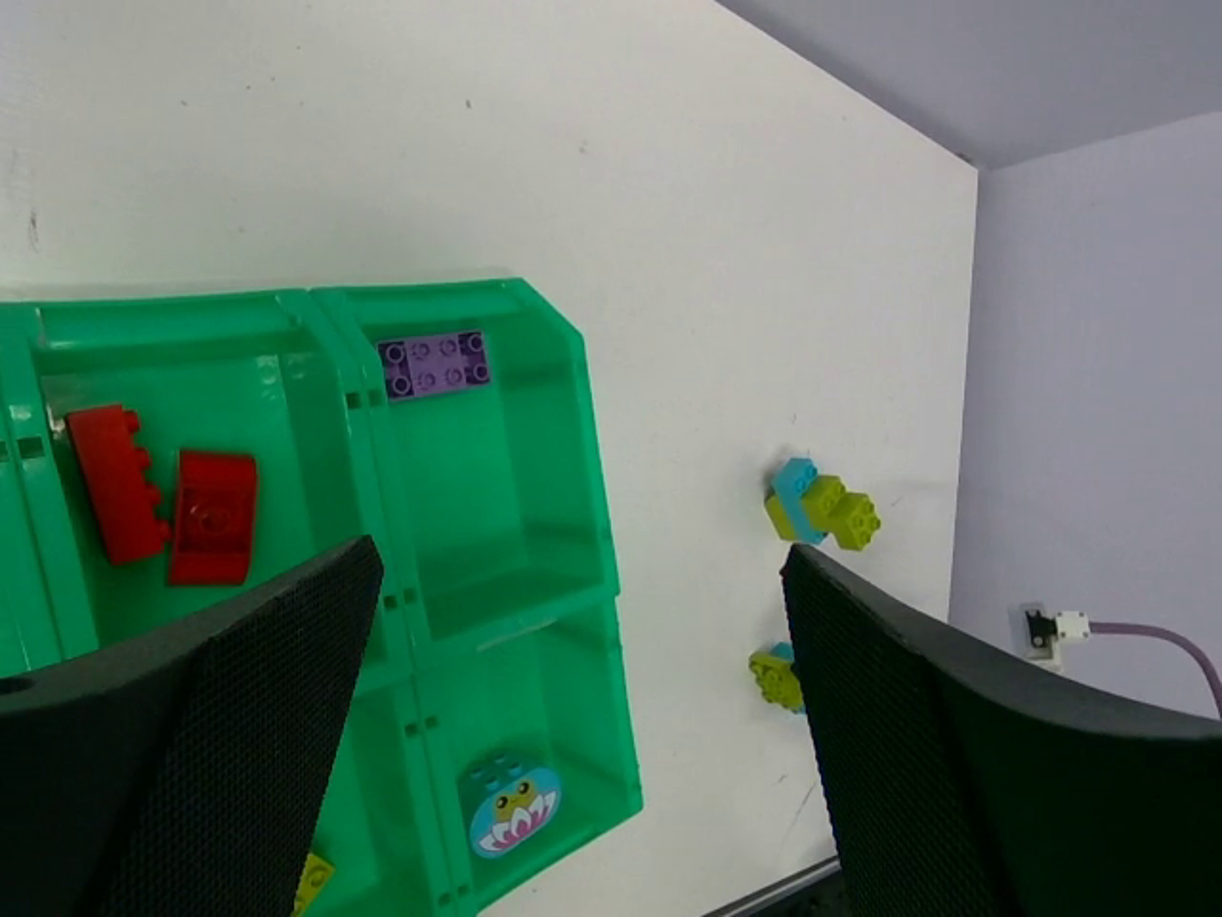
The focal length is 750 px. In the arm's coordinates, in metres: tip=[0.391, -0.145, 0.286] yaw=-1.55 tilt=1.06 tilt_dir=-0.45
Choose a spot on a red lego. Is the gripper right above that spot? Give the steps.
Red lego: at (214, 507)
Going straight down, the gripper lands at: (260, 500)
Error right in the picture: about -0.020 m
Error up in the picture: about -0.003 m
Picture right, in the arm's axes = (cos(yaw), sin(yaw)) = (cos(-1.55), sin(-1.55)) = (0.021, -1.000)
Picture up, in the arm's axes = (-sin(yaw), cos(yaw)) = (1.000, 0.021)
Move = error right * picture right + error up * picture up = -0.020 * (0.021, -1.000) + (-0.003) * (1.000, 0.021) = (-0.003, 0.020) m
New position = tip + move = (0.391, -0.145) + (-0.003, 0.020) = (0.388, -0.125) m
Distance to move = sqrt((-0.003)^2 + 0.020^2) = 0.02022 m
Lined up (within 0.02 m)? 0.02022 >= 0.02, so no
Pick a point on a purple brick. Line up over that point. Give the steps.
Purple brick: at (434, 363)
Going straight down, the gripper lands at: (260, 500)
Error right in the picture: about 0.087 m
Error up in the picture: about 0.071 m
Picture right, in the arm's axes = (cos(yaw), sin(yaw)) = (cos(-1.55), sin(-1.55)) = (0.021, -1.000)
Picture up, in the arm's axes = (-sin(yaw), cos(yaw)) = (1.000, 0.021)
Move = error right * picture right + error up * picture up = 0.087 * (0.021, -1.000) + 0.071 * (1.000, 0.021) = (0.073, -0.086) m
New position = tip + move = (0.391, -0.145) + (0.073, -0.086) = (0.464, -0.231) m
Distance to move = sqrt(0.073^2 + (-0.086)^2) = 0.113 m
Lined up before the move (within 0.02 m)? 0.113 >= 0.02, so no
